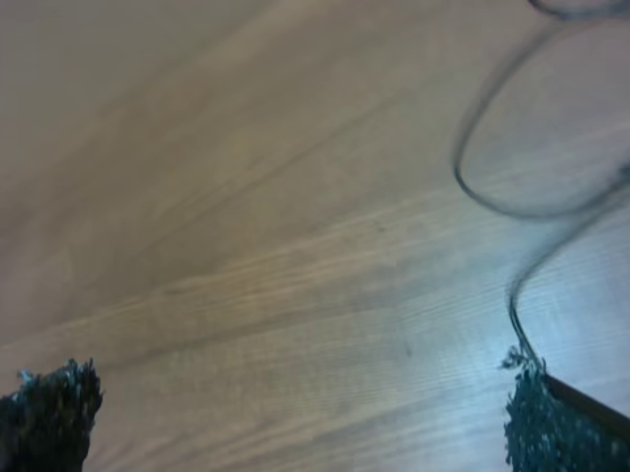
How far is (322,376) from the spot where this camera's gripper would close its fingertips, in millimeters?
284

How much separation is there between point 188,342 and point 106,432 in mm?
145

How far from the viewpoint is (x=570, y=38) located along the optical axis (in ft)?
1.167

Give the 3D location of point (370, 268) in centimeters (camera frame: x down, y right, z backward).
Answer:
(2.8, 4.9, -37.8)

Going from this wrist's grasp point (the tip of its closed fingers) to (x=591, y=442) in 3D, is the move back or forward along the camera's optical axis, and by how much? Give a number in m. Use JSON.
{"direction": "back", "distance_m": 0.024}

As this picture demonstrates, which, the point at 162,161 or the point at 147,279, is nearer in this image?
the point at 147,279

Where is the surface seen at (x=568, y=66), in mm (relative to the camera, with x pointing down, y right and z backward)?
(-139, 208, -348)

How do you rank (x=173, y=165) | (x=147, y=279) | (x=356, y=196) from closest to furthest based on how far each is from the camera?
(x=356, y=196)
(x=147, y=279)
(x=173, y=165)

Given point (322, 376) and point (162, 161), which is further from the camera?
point (162, 161)

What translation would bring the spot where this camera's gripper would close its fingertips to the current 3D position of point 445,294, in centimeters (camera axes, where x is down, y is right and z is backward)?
(1.2, 10.4, -24.2)

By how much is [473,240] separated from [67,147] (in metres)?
0.732

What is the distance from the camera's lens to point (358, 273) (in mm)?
381

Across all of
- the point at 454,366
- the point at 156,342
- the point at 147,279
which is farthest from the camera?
the point at 147,279

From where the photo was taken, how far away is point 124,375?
48.8 cm

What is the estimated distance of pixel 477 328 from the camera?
317 millimetres

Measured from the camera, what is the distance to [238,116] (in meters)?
0.543

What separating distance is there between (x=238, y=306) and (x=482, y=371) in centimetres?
24.0

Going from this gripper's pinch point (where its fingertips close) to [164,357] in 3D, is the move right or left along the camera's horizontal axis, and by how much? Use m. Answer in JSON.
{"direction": "left", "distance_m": 0.164}

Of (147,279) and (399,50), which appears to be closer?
(399,50)

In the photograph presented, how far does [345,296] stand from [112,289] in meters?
0.342

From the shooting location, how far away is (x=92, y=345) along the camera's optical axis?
53.6cm

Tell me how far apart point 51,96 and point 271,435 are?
2.166 feet

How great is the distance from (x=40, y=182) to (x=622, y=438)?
0.903 meters

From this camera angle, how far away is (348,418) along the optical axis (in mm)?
343

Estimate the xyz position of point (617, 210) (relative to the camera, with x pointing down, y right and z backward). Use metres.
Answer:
(-0.018, 0.211, -0.297)

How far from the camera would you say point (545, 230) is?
316 millimetres

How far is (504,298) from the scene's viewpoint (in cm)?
31.4
